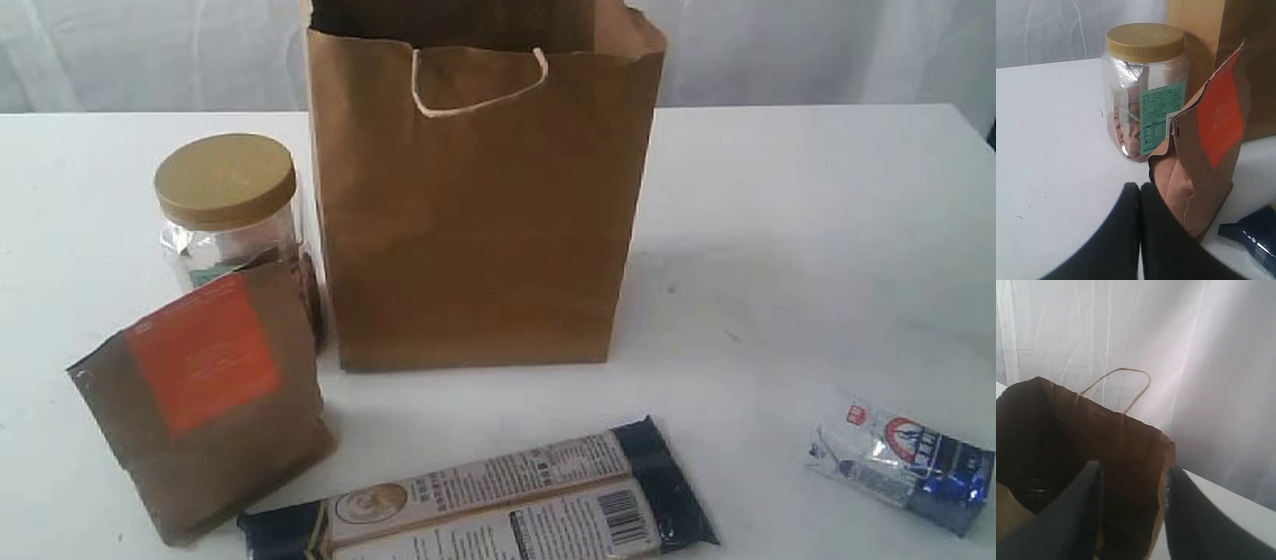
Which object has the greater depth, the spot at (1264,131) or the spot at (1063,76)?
the spot at (1063,76)
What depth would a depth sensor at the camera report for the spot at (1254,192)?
34.7 centimeters
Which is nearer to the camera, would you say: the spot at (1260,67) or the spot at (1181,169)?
the spot at (1181,169)
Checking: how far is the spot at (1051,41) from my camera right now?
74.6 centimeters
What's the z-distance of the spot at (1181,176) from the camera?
22.2 centimeters
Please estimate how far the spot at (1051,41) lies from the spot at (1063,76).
18.2 centimeters
